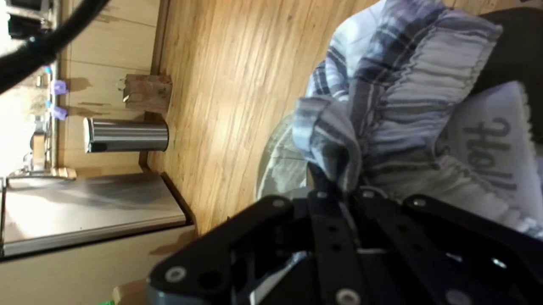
The plaid cloth seen at (394, 97) from pixel (197, 55), distance? Tell me briefly. -> Best guess: 2.15 m.
What distance is there between pixel (222, 76) and the steel bin seen at (127, 135)? Tell me briefly. -> That's roughly 0.96 m.
Can you tell if the plaid cloth seen at (394, 97) is closer to the camera than the steel bin seen at (127, 135)? Return a boolean. -> true
Pixel (215, 157) or pixel (296, 38): which one is farther away from the camera? Tell me briefly. -> Pixel (215, 157) is the farther one.
What's the length of the vector from pixel (99, 49) to pixel (315, 45)? Tell me briefly. -> 1.83 m
Give the 3D distance separating pixel (215, 157) and pixel (296, 38). Tell me briefly. -> My estimate is 0.91 m.
Where along the depth axis is pixel (197, 55), counting from the camera? Tell me briefly. -> Somewhere near 2.13 m.
